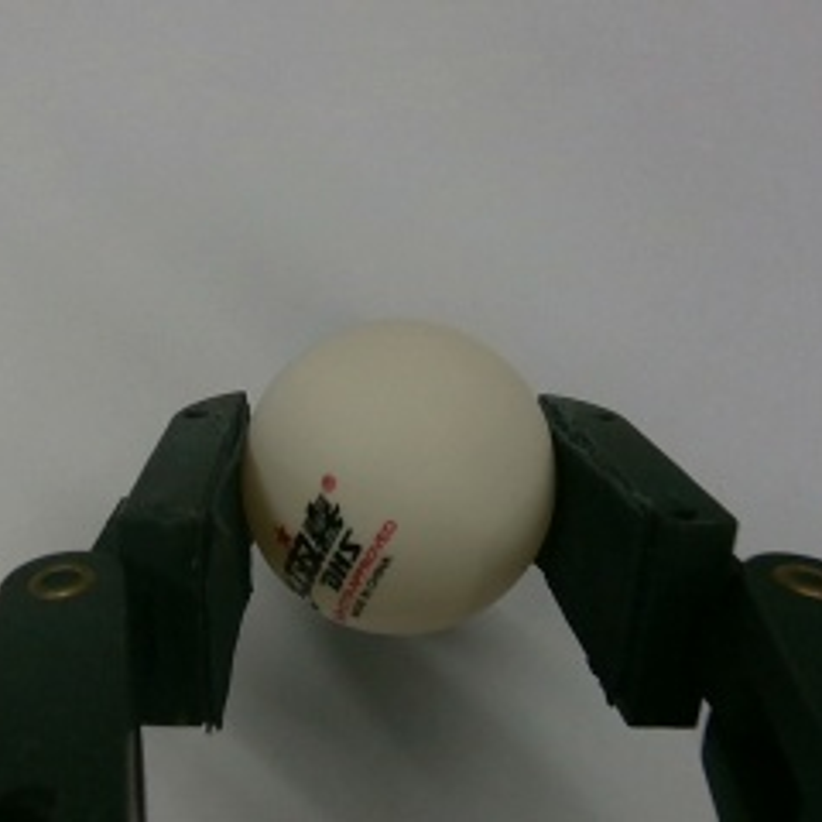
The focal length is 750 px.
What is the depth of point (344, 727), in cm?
11.7
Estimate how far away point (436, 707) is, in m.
0.120
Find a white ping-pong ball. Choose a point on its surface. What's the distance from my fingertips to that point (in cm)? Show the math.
Where the fingertips would meet: at (389, 453), depth ≈ 11.2 cm
White ping-pong ball: at (395, 474), depth ≈ 6.8 cm
Ahead = object depth - fingertip depth = 6.8 - 11.2 = -4.4 cm
Right of the fingertips ≈ -0.3 cm
Down from the fingertips ≈ -0.1 cm
Total distance = √(ahead² + right² + down²) = √((-4.4)² + (-0.3)² + (-0.1)²) = 4.4 cm
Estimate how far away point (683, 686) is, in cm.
7.1
